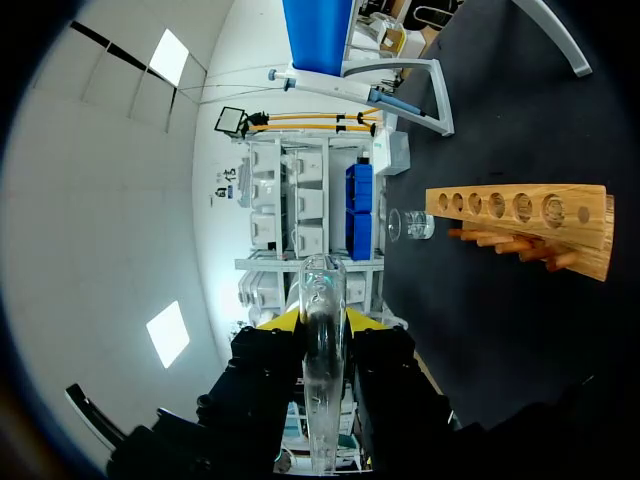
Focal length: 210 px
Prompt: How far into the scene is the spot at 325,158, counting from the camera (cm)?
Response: 171.6cm.

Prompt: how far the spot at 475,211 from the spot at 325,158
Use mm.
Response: 1674mm.

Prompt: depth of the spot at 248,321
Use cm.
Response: 256.5cm.

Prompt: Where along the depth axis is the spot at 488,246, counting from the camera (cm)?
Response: 22.8cm.

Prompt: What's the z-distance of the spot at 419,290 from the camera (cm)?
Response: 44.9cm.

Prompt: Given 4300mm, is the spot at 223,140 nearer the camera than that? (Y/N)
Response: Y.

